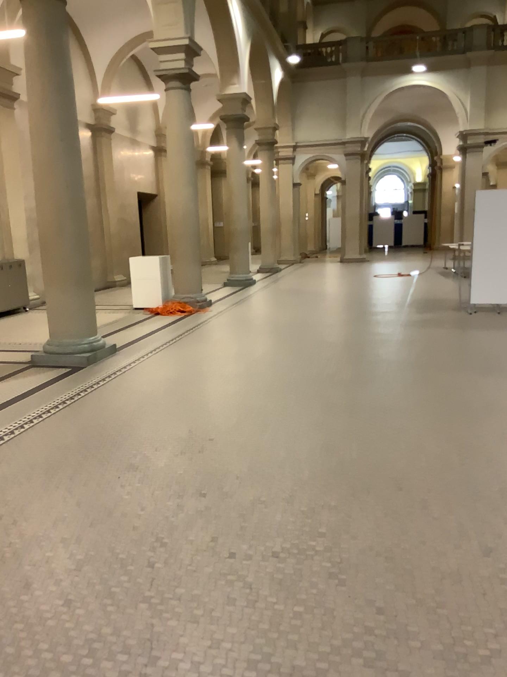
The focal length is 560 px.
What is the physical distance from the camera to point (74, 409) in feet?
15.6

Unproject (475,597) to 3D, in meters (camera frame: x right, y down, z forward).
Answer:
(0.90, 1.07, 2.25)

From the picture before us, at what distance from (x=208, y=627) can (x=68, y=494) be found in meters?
1.43

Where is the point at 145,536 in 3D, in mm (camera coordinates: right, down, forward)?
(-532, 1021, 2773)

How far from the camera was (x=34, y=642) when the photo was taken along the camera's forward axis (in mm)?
2088

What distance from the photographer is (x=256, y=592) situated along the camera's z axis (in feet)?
7.63

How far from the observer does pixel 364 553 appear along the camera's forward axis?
8.41ft

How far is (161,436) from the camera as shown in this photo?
4117mm

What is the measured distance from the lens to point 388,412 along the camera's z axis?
441cm

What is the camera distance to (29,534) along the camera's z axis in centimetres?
283

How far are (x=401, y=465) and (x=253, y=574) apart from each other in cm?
139

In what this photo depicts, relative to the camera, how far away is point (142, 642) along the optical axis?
2068mm

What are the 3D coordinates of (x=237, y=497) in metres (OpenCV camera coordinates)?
(-0.08, 0.94, 3.15)

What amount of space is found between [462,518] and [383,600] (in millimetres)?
810

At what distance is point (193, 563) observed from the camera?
254 cm

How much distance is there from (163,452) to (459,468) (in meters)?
1.92
